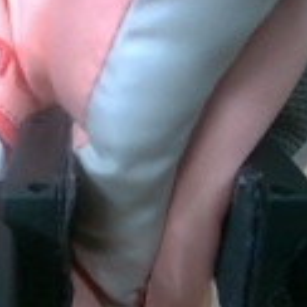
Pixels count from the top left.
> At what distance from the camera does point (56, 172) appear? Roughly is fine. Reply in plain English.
Point (56, 172) lies at roughly 8 cm from the camera.
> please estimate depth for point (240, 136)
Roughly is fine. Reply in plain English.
Judging by eye, point (240, 136) is 9 cm from the camera.
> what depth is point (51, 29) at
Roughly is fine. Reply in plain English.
The distance between the lens and point (51, 29) is 8 cm.
